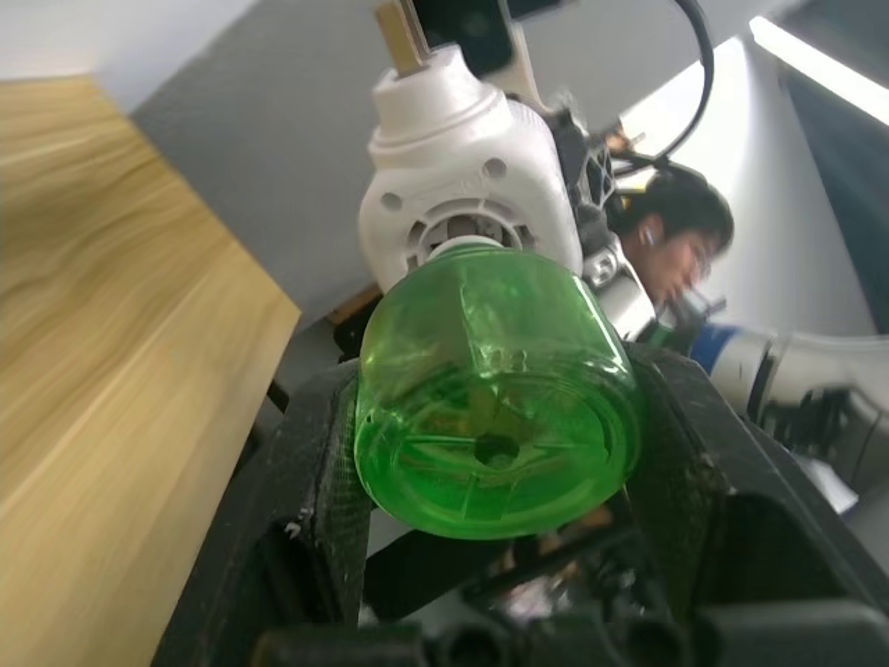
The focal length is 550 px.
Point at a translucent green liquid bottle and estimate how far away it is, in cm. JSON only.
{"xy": [497, 416], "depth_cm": 7.6}
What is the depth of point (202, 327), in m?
0.488
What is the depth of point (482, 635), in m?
0.052
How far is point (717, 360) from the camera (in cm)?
30.9
